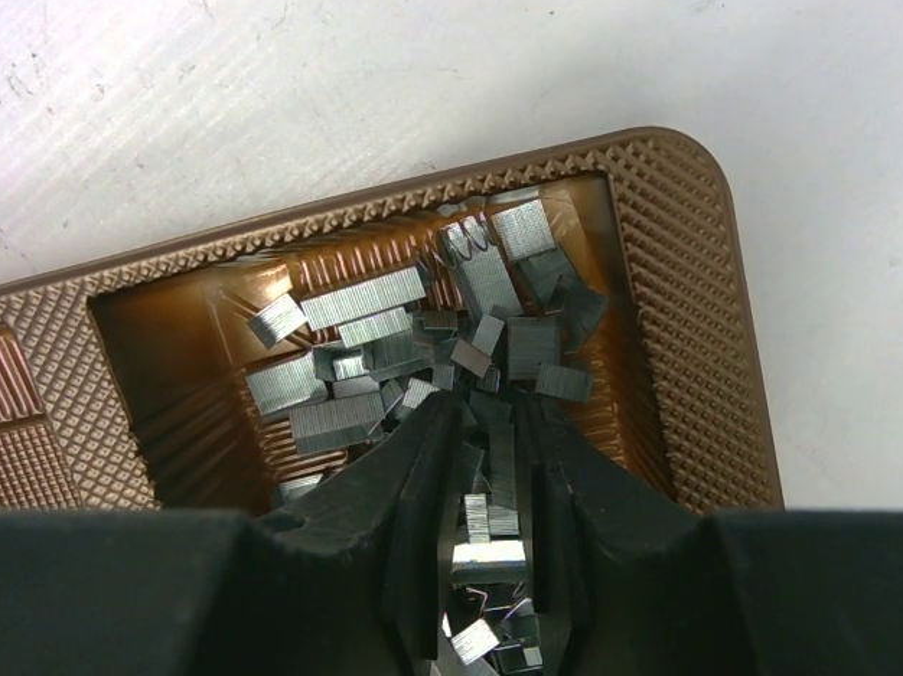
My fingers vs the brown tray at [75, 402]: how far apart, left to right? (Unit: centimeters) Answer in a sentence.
Laterally, the brown tray at [75, 402] lies away from the gripper tips by 7.6 cm to the left.
